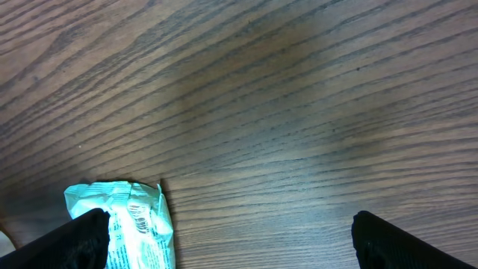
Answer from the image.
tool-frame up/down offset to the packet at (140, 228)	7.2 cm down.
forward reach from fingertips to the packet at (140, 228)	6.5 cm.
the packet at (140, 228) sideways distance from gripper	7.5 cm to the left.
